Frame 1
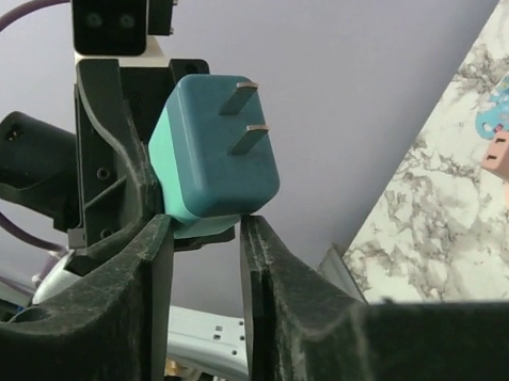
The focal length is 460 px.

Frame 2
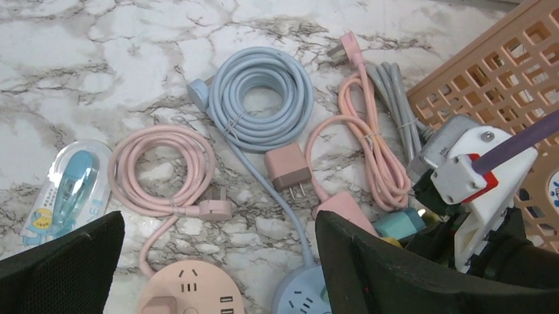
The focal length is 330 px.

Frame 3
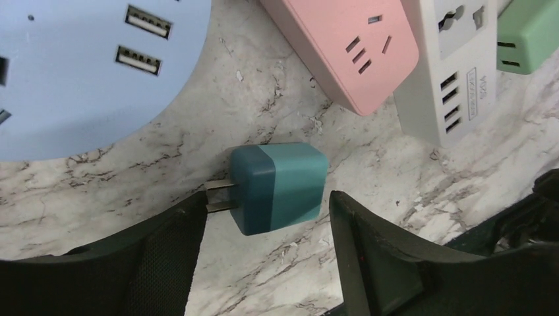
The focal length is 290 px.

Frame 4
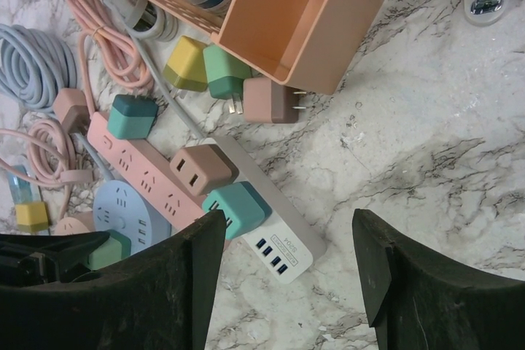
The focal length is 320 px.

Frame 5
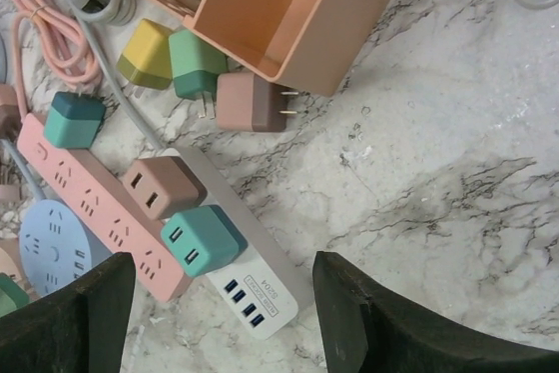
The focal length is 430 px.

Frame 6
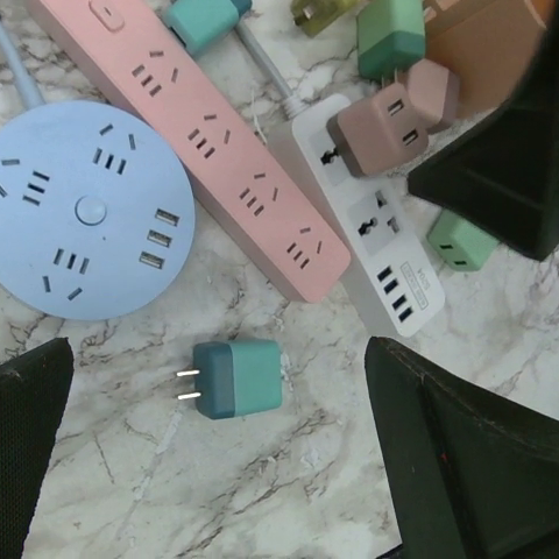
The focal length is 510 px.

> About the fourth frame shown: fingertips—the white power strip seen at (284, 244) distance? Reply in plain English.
Straight-line range from the fingertips to the white power strip seen at (284, 244): 14.7 cm.
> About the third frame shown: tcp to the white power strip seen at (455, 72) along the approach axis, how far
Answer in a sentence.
Moving straight along its axis, the tool tip reaches the level of the white power strip seen at (455, 72) after 5.3 cm.
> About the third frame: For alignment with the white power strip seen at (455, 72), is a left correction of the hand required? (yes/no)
No
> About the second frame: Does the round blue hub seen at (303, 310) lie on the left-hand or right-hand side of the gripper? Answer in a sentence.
Aligning the TCP with the round blue hub seen at (303, 310) requires a shift to the right.
